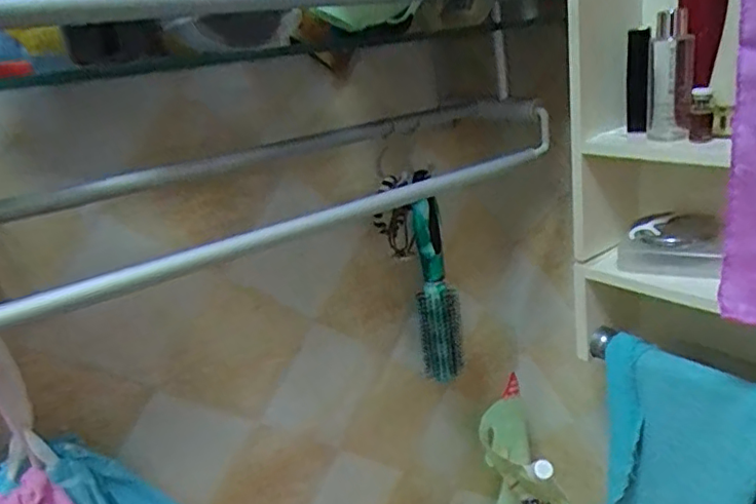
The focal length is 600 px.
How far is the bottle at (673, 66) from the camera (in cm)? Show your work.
Opposite edges: (675, 8), (668, 141)
Physical span ~ 10.3 cm
Span in the image = sqrt((675 - 668)**2 + (141 - 8)**2) = 133 px
Depth = focal length * physical span / span in the image = 600 * 10.3 / 133 = 46.5 cm
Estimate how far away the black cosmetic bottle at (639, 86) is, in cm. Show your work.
Opposite edges: (639, 28), (635, 133)
Physical span ~ 8.5 cm
Span in the image = sqrt((639 - 635)**2 + (133 - 28)**2) = 105 px
Depth = focal length * physical span / span in the image = 600 * 8.5 / 105 = 48.6 cm
